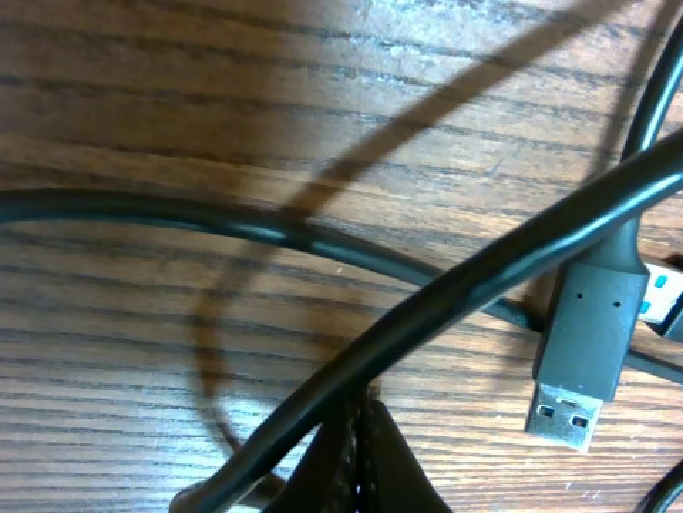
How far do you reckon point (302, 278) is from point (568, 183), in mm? 49
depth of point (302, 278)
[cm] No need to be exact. 8
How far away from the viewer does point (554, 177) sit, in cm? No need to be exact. 8
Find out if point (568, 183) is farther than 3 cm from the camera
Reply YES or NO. YES
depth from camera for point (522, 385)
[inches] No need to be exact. 4
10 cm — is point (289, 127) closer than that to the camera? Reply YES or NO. YES
